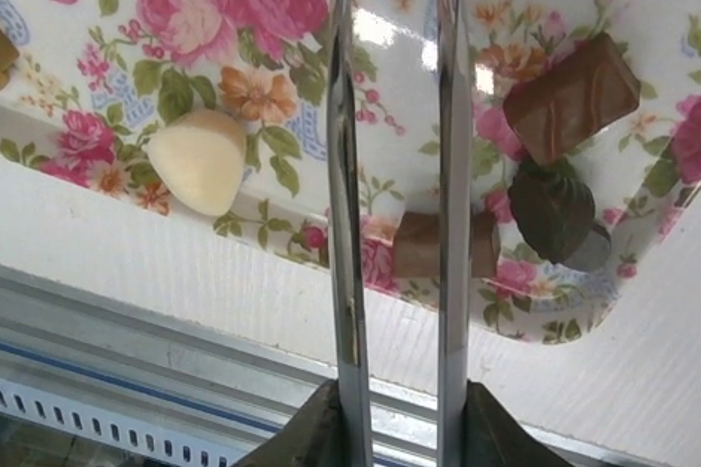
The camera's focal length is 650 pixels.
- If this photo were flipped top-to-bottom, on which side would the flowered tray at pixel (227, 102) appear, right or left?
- Left.
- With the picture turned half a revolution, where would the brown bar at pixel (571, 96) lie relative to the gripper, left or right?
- Left.
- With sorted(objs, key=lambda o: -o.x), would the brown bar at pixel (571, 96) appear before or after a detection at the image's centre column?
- Before.
